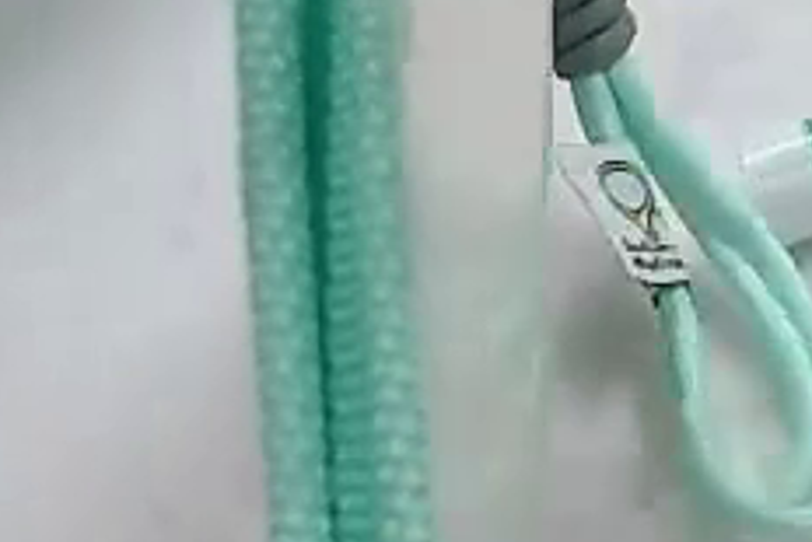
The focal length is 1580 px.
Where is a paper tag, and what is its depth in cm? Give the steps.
Pixel: (607, 176)
Opposite edges: (586, 145), (680, 284)
Size in the image = √((680 − 586)² + (284 − 145)²) = 168 px
Physical size ≈ 2.9 cm
Depth = focal length × physical size / size in the image = 1580 × 2.9 / 168 = 27.3 cm
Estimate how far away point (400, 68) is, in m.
0.106
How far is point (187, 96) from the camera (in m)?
0.378
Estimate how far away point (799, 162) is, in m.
0.268
